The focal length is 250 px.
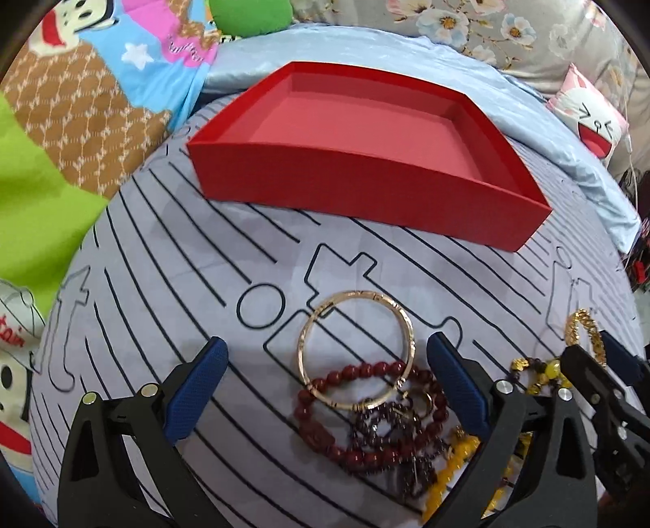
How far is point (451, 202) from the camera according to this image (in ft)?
0.435

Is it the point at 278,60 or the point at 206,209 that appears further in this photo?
the point at 278,60

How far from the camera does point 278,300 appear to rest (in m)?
0.126

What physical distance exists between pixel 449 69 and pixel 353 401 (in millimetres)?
685

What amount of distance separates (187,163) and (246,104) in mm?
73

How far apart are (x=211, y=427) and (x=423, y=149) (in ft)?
0.894

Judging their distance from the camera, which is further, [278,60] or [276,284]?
[278,60]

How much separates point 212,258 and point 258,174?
2.23 inches

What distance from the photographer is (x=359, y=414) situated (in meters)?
0.097

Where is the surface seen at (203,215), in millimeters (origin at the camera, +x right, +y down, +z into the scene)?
(-83, -33, 155)

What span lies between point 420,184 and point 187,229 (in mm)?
147

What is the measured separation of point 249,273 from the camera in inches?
5.26

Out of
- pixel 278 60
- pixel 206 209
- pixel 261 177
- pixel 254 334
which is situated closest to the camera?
pixel 254 334

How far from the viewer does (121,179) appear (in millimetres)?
185

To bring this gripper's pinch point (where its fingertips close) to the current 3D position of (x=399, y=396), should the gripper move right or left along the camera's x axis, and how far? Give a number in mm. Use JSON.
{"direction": "right", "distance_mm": 36}

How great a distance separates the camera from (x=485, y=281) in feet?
0.452

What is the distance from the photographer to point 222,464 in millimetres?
80

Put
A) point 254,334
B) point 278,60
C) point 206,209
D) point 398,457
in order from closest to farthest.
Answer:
point 398,457 → point 254,334 → point 206,209 → point 278,60

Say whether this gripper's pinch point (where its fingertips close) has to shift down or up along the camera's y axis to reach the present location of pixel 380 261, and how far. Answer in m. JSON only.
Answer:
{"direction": "up", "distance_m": 0.036}

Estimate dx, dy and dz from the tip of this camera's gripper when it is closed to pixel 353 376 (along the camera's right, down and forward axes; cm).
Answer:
(1.3, 1.7, -2.5)

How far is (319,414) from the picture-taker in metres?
0.098

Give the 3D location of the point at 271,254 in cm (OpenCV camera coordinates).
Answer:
(-3.1, -0.6, 14.1)

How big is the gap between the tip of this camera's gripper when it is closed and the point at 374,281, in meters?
0.038

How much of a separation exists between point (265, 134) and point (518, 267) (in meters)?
0.247

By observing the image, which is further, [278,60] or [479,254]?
[278,60]

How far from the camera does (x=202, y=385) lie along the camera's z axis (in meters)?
0.082

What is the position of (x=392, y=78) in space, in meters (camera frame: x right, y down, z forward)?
(0.088, -0.242, 0.252)
